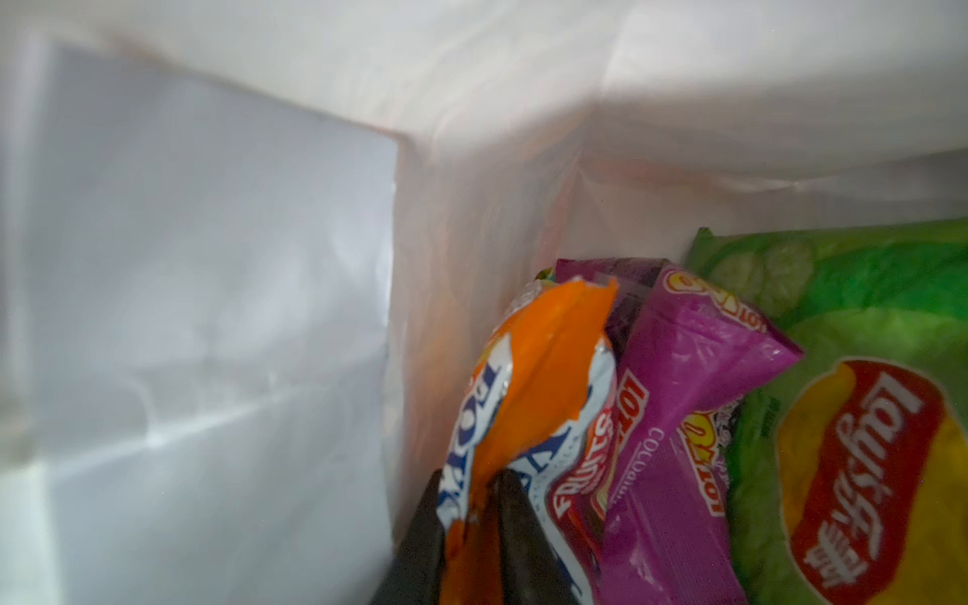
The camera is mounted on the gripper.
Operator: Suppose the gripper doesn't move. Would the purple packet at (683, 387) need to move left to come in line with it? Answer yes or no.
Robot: yes
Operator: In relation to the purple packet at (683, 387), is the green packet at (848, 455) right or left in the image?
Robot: right
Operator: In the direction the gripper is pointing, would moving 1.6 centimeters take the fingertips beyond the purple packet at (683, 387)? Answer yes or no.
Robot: no
